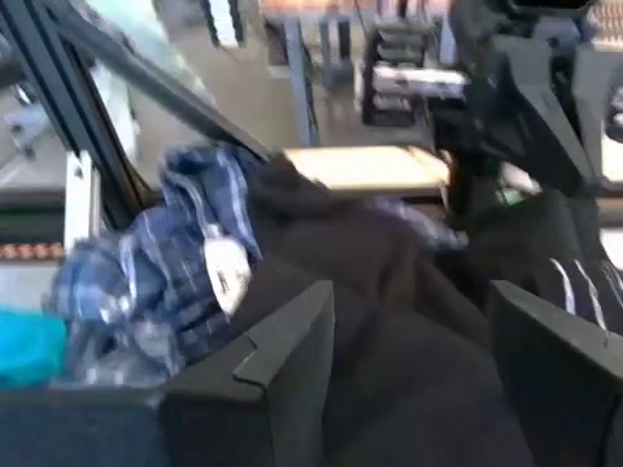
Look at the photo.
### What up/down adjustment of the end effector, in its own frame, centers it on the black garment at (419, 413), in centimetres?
Down: 8.2 centimetres

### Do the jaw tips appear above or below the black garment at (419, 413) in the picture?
Above

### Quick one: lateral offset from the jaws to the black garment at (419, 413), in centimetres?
Right: 1.1 centimetres

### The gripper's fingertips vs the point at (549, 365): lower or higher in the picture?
Higher

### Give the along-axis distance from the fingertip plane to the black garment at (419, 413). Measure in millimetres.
Approximately 48 millimetres

